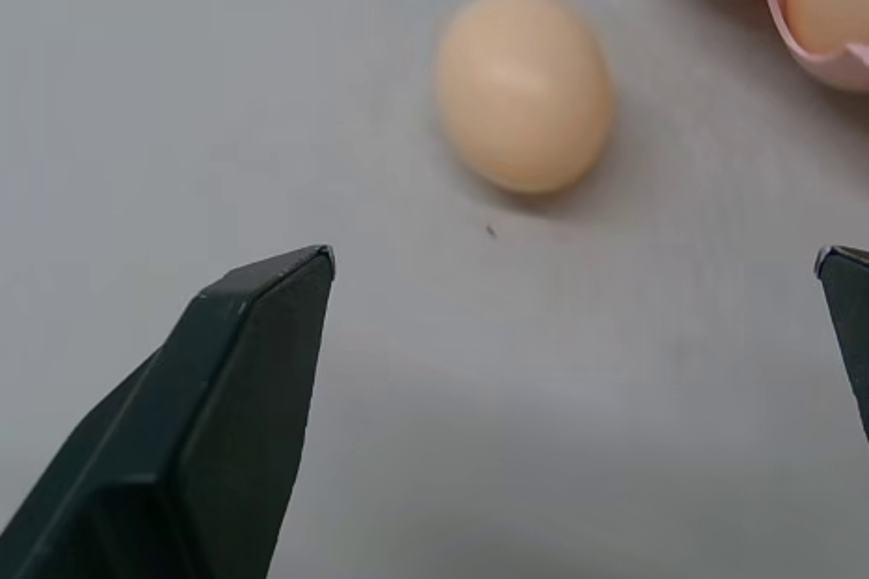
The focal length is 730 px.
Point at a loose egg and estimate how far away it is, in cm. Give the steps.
Pixel: (525, 92)
Opposite edges: (436, 91), (613, 91)
Size in pixels = 613 - 436 = 177 px
True size ≈ 3.9 cm
Depth = focal length * true size / size in pixels = 730 * 3.9 / 177 = 16.1 cm
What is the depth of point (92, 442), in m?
0.06
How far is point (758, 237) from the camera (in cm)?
16.2
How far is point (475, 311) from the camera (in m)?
0.16
